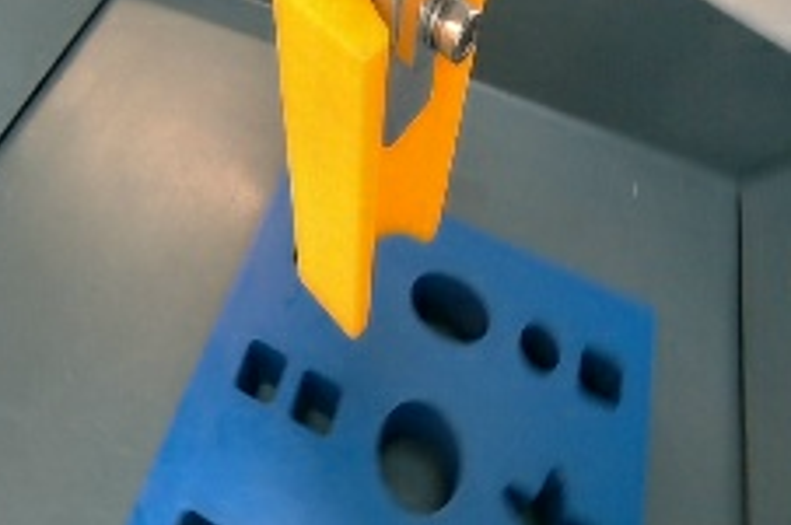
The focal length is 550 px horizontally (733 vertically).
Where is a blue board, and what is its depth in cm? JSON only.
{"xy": [470, 463], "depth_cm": 27.2}
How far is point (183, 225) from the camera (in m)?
0.393
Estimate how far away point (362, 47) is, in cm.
11.2
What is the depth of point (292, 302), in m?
0.311
